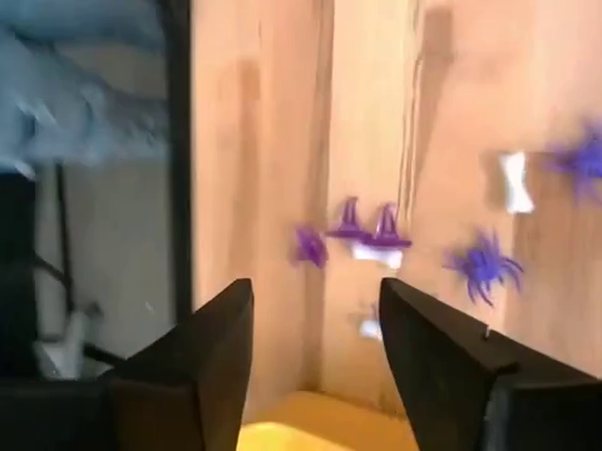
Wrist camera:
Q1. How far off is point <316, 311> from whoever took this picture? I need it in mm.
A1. approx. 227 millimetres

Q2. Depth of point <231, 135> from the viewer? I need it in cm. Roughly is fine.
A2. approx. 24 centimetres

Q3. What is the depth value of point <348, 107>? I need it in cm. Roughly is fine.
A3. approx. 20 centimetres

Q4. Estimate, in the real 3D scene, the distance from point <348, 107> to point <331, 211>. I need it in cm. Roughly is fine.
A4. approx. 5 centimetres

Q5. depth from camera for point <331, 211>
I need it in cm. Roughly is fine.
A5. approx. 22 centimetres

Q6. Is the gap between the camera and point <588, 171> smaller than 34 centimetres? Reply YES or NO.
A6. YES

